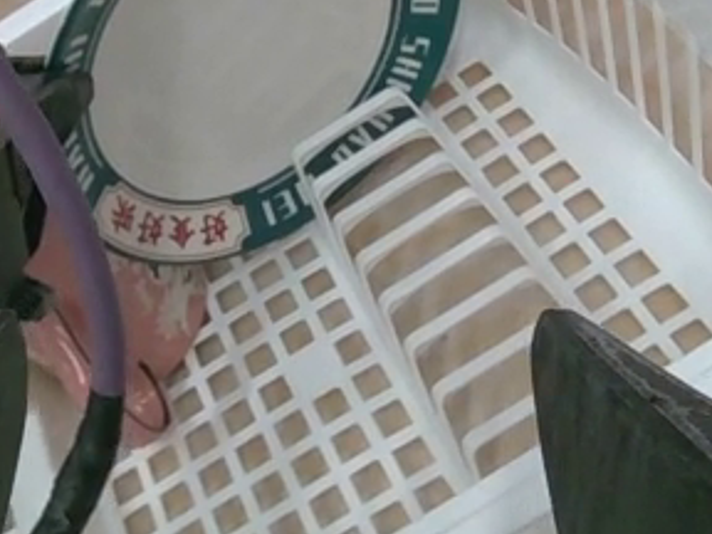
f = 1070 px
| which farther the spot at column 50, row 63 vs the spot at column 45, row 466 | the spot at column 45, row 466 |
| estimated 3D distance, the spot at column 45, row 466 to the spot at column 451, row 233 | 20.9 cm |
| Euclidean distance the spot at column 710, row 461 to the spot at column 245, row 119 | 39.8 cm |
